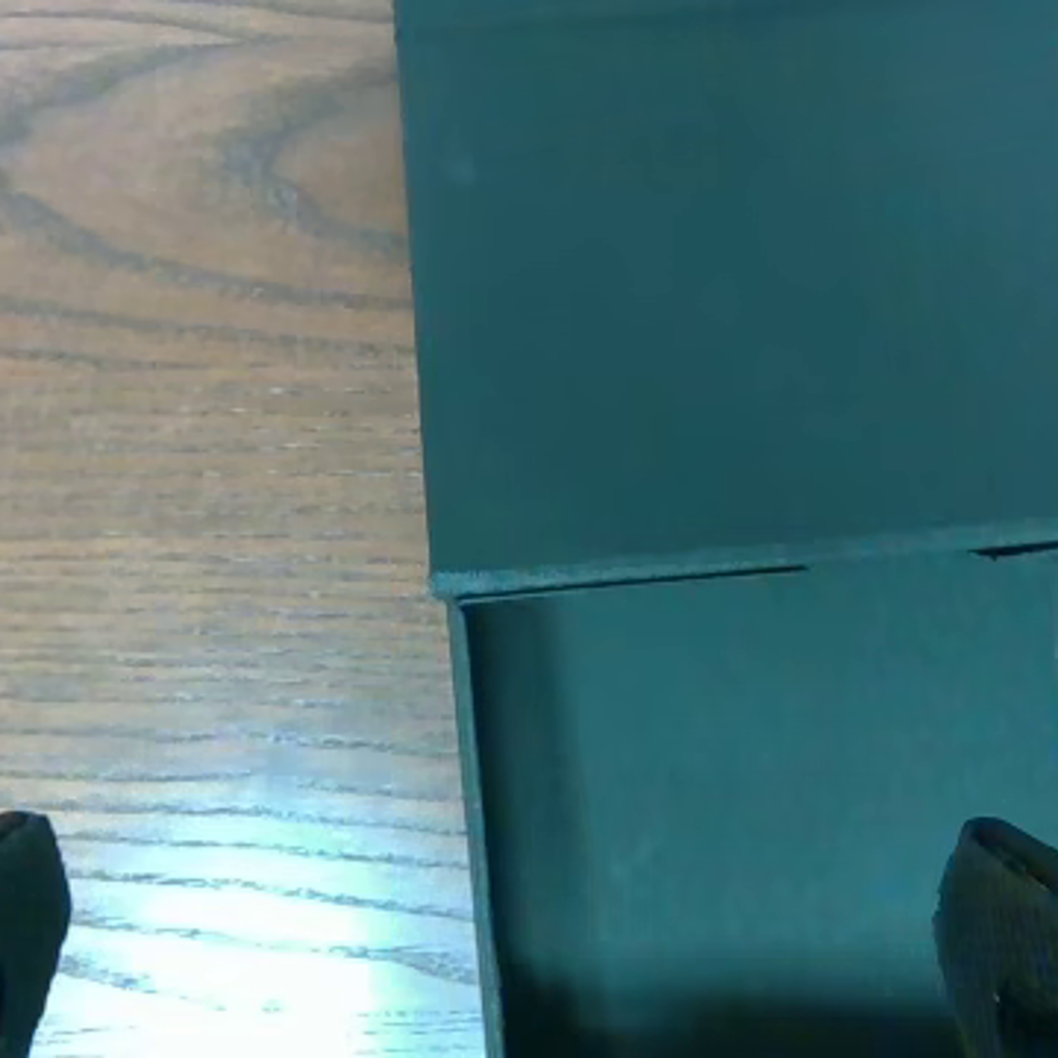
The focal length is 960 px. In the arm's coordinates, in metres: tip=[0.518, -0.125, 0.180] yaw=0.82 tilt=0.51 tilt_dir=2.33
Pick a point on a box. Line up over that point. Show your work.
Box: pixel (886, 480)
Going straight down, the gripper lands at: (467, 712)
Error right in the picture ≈ 0.090 m
Error up in the picture ≈ 0.051 m
Picture right, in the arm's axes = (cos(yaw), sin(yaw)) = (cos(0.82), sin(0.82)) = (0.682, 0.731)
Picture up, in the arm's axes = (-sin(yaw), cos(yaw)) = (-0.731, 0.682)
Move = error right * picture right + error up * picture up = 0.090 * (0.682, 0.731) + 0.051 * (-0.731, 0.682) = (0.024, 0.101) m
New position = tip + move = (0.518, -0.125) + (0.024, 0.101) = (0.542, -0.024) m
Distance to move = sqrt(0.024^2 + 0.101^2) = 0.104 m
Already lined up (within 0.02 m)? 0.104 >= 0.02, so no
